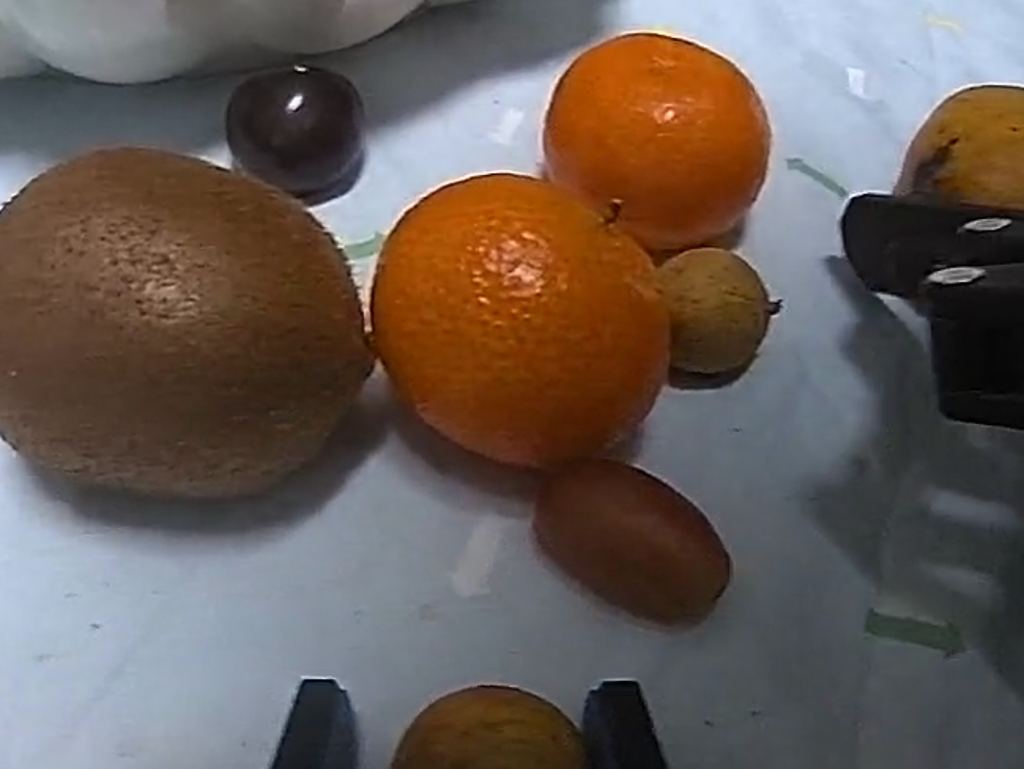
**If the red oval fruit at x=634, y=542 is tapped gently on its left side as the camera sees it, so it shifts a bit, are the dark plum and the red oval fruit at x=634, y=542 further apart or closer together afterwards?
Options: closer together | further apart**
further apart

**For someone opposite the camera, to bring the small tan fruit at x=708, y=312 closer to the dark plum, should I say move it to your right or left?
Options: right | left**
right

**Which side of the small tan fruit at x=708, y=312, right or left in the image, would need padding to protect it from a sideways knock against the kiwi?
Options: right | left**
left

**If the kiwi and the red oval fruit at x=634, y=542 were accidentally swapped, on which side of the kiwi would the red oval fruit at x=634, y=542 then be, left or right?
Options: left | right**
left

